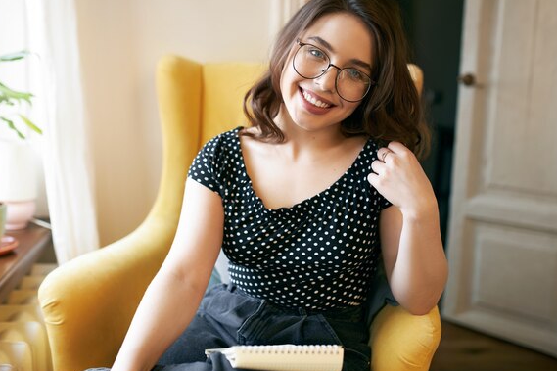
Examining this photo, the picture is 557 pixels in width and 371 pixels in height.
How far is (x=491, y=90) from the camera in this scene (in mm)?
2312

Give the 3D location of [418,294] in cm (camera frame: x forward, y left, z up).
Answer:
(110, -26, -21)

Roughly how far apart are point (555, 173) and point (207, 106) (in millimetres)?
1344

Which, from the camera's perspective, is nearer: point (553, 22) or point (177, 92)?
point (177, 92)

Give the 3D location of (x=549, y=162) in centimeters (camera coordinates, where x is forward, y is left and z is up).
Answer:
(220, -103, 9)

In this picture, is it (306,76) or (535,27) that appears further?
(535,27)

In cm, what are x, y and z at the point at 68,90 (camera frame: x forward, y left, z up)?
(158, 57, 26)

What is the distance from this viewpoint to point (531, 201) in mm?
2271

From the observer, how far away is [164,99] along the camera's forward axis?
5.56 ft

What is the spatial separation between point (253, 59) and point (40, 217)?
847mm

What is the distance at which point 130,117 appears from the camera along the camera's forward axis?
1.88m

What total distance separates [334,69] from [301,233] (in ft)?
1.07

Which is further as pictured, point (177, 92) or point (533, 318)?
point (533, 318)

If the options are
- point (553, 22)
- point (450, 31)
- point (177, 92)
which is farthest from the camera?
point (450, 31)

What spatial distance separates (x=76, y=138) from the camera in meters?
1.59

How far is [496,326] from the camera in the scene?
2420 mm

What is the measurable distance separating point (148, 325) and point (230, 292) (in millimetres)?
259

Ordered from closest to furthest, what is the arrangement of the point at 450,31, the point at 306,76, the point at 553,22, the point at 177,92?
the point at 306,76, the point at 177,92, the point at 553,22, the point at 450,31

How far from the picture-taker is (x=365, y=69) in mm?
1120

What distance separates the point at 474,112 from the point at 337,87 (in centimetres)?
144

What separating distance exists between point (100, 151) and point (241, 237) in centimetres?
89

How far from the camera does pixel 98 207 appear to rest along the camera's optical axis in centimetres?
190

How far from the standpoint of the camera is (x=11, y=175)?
1551 millimetres
